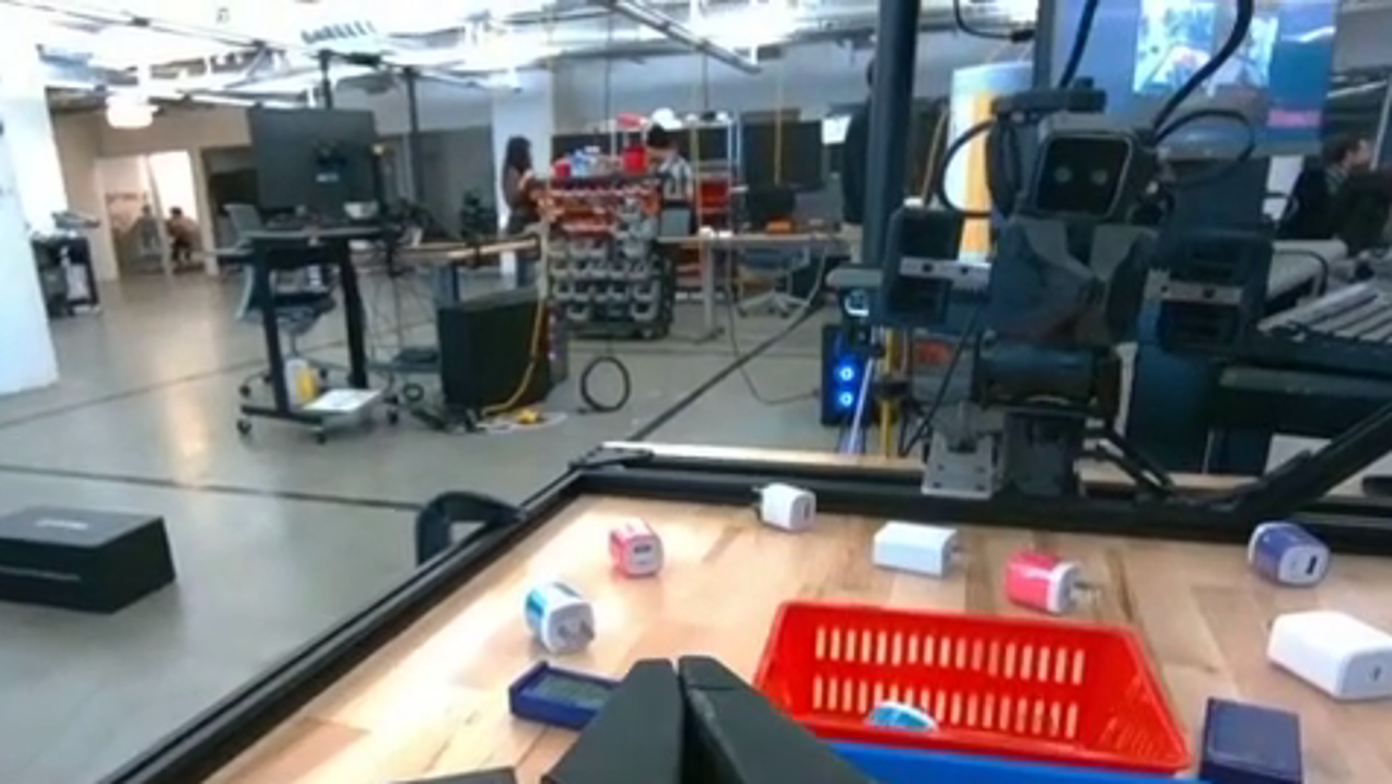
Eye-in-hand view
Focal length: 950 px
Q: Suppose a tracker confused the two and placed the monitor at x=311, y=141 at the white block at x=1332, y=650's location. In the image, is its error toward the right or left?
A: right
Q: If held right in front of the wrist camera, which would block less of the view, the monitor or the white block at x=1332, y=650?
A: the white block
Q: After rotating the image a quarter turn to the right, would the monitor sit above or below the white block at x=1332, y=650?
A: above
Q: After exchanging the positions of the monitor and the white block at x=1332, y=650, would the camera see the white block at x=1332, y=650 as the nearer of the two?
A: no
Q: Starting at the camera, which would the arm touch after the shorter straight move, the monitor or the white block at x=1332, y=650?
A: the white block
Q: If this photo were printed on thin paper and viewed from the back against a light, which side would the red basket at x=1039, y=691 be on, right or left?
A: left
